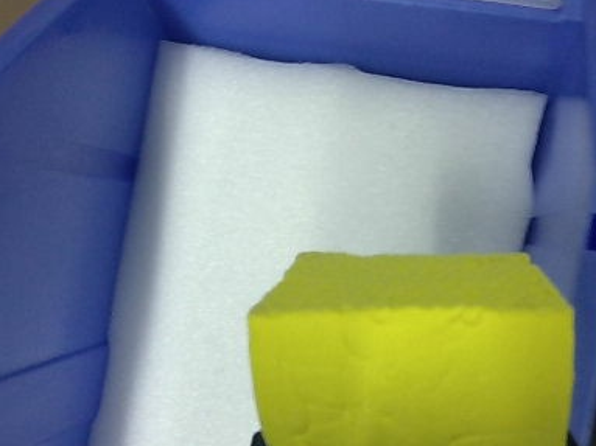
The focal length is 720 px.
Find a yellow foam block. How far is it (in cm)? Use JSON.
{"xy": [413, 376], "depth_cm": 13.5}
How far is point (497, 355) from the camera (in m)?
0.133
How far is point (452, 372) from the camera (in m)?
0.135
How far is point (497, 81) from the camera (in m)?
0.315
